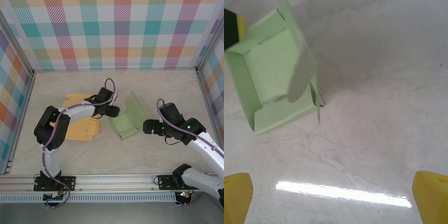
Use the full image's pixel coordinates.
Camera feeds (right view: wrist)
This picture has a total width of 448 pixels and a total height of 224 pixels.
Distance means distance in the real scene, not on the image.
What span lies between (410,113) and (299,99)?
150mm

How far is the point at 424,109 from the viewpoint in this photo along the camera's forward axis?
0.797ft

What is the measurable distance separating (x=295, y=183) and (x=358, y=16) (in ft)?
0.89

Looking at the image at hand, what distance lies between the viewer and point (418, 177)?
0.291 feet

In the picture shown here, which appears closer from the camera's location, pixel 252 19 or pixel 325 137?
pixel 325 137

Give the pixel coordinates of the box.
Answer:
[272,77]

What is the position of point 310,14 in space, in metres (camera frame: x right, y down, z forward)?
(-0.041, -0.154, 0.287)

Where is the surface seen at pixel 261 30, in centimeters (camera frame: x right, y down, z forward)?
(-11.6, -12.7, 27.9)

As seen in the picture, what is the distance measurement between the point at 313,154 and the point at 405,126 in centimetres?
13.8

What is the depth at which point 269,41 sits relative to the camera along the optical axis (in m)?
0.30

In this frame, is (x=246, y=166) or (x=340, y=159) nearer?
(x=340, y=159)

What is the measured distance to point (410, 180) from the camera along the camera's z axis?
0.798 feet

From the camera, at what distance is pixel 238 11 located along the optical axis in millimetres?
321

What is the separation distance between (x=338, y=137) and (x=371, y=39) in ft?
0.49

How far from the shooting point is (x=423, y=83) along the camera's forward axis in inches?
9.63

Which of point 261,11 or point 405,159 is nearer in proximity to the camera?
point 405,159

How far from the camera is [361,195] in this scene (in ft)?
0.84

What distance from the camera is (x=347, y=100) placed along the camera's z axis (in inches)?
10.53
